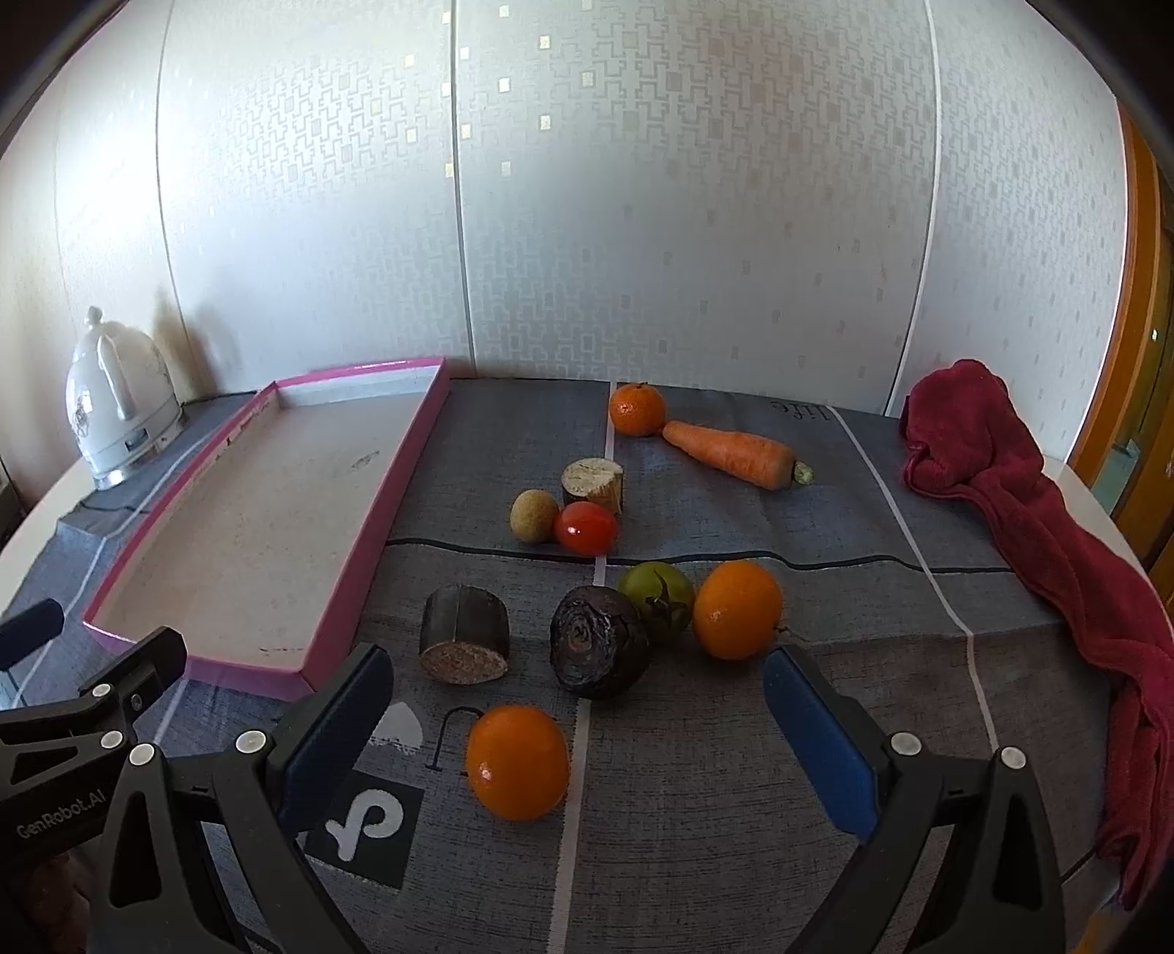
To check whether a tray fits between them, you run a ruler from the small yellowish fruit at [533, 514] toward the carrot at [730, 453]. Which way in the picture does it point, right or left? right
To find the pink-rimmed tray at [242, 669] in a copy of this photo flipped top-to-bottom, should you look on the left or right? left
Ranked by vertical place in the image, with rank 1 nearest the top edge, which of the mandarin at [637, 408] or the dark beet at [600, 640] has the lower-numbered rank? the mandarin
